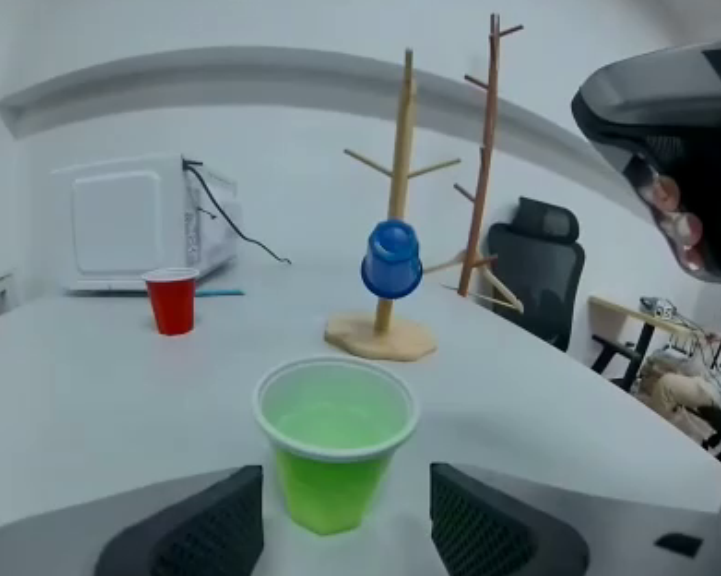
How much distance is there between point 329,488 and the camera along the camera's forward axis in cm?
9.4

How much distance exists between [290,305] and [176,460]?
36.1 cm

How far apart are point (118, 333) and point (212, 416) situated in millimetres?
243

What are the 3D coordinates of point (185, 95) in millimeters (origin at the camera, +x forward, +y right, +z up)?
(859, -637, 746)

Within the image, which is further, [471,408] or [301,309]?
[301,309]

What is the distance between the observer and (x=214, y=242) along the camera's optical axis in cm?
61.4

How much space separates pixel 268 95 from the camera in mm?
926

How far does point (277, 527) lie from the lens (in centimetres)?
11.0

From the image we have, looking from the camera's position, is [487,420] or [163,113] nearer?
[487,420]

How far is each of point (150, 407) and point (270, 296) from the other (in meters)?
0.362

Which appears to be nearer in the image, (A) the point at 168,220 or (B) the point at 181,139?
(A) the point at 168,220

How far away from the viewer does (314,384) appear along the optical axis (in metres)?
0.137

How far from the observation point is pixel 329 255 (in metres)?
1.092

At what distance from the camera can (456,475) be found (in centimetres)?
7.5

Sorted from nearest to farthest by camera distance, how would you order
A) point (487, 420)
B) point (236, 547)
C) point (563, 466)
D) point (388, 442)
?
point (236, 547) < point (388, 442) < point (563, 466) < point (487, 420)

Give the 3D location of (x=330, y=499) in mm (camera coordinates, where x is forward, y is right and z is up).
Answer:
(97, -12, -88)

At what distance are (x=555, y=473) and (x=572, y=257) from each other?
1.369 meters

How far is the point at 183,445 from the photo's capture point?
0.152 meters

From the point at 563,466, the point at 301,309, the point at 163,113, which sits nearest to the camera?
the point at 563,466

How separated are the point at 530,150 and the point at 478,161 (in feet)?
1.003

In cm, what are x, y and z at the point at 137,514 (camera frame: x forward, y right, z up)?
(4.0, -5.1, -5.0)

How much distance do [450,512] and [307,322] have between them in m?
0.367

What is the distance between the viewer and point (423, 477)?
0.156 m
